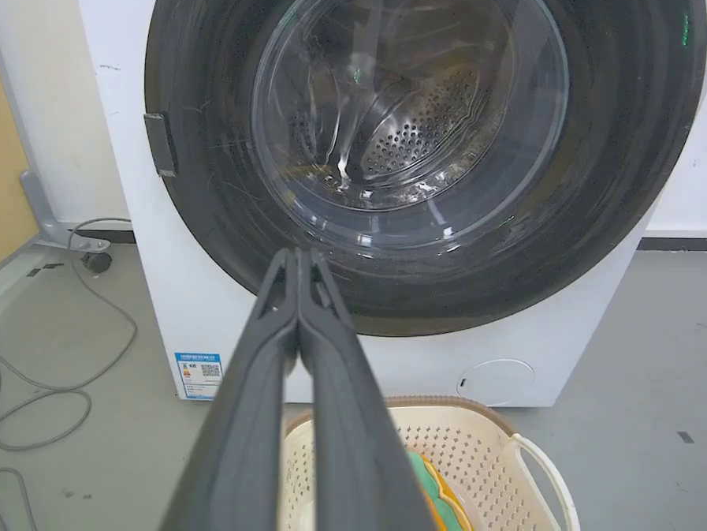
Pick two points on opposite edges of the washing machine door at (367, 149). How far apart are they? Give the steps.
Physical size ≈ 49.0 cm
Endpoints: (152, 149), (681, 149)
Size in pixels = 681 − 152 = 529 px
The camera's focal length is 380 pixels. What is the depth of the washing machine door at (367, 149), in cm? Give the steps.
Distance = focal length × physical size ÷ size in pixels = 380 × 49.0 ÷ 529 = 35.2 cm
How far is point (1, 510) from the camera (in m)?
0.524
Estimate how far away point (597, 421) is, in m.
0.614
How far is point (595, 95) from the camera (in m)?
0.326
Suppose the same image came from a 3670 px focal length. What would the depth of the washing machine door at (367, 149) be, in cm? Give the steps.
Distance = focal length × physical size ÷ size in pixels = 3670 × 49.0 ÷ 529 = 339.9 cm
